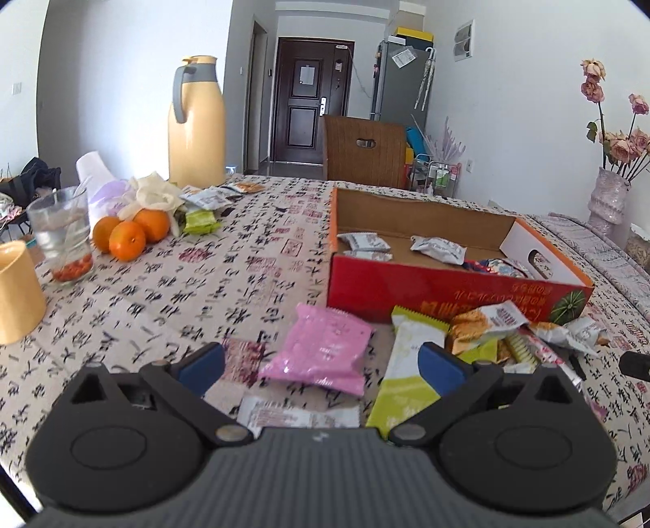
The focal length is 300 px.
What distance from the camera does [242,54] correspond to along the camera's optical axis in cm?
252.4

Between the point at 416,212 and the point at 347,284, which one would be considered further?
the point at 416,212

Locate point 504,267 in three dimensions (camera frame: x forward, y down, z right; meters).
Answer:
(0.346, -0.004, 0.238)

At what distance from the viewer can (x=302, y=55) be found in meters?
3.836

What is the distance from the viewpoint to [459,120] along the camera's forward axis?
6.518 feet

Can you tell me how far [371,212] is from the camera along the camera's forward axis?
45.8 centimetres

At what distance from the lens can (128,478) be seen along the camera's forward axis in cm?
3.8

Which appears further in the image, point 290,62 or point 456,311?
point 290,62

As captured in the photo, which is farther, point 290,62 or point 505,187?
point 290,62

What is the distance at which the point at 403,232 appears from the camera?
47.2cm

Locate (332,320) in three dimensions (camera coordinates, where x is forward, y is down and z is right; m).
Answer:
(0.252, 0.042, 0.009)

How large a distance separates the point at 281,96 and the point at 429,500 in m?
5.028

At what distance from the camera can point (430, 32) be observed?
245.2 cm

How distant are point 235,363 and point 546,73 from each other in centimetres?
167.2

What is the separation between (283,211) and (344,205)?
0.130 meters

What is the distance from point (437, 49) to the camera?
231.2 cm

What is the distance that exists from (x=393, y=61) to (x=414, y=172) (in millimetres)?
1318

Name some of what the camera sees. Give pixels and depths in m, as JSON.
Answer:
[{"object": "shallow red cardboard box", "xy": [438, 290], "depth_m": 0.260}, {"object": "worktop", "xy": [228, 280], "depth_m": 0.326}, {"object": "small white sachet", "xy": [297, 416], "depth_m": 0.173}, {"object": "pink snack packet", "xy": [321, 351], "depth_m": 0.222}]
